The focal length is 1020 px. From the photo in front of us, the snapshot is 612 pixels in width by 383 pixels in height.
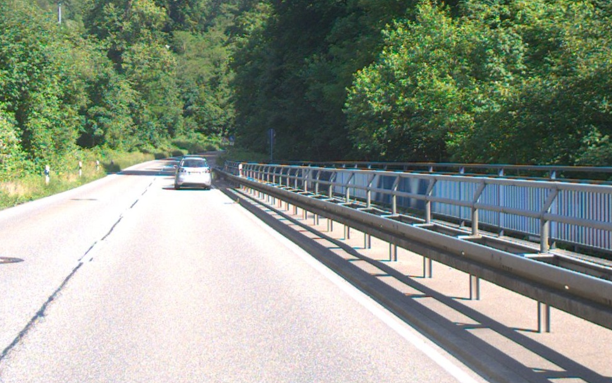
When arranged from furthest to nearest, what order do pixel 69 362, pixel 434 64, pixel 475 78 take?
pixel 475 78 > pixel 434 64 > pixel 69 362

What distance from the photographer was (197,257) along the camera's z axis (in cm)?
1598

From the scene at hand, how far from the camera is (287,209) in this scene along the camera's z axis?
28681 millimetres

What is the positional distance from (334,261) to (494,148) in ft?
65.9

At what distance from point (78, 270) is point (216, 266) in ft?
6.61

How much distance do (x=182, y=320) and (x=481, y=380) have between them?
3411mm

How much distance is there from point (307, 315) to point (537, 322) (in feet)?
7.29

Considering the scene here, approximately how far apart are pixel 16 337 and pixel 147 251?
8031 mm

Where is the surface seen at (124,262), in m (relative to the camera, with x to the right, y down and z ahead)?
(-2.67, 1.00, 14.87)

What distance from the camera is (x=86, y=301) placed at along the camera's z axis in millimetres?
11052

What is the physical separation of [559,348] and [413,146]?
38237 millimetres

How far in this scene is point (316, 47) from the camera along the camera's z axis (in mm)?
72339

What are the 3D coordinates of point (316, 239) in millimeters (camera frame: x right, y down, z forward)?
(186, 832, 18640)

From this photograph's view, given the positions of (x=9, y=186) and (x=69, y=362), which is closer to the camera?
(x=69, y=362)

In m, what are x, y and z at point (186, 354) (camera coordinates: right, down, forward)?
(-0.97, 1.25, 8.18)

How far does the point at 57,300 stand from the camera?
11.0 metres

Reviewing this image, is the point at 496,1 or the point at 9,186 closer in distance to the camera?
the point at 9,186

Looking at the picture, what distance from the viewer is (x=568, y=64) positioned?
31.9m

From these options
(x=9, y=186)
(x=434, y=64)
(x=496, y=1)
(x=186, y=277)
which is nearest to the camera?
(x=186, y=277)

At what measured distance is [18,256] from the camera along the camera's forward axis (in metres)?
15.7

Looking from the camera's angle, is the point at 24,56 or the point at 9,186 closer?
the point at 9,186

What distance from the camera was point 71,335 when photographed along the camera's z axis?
8.91 meters

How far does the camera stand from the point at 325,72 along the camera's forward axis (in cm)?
5869
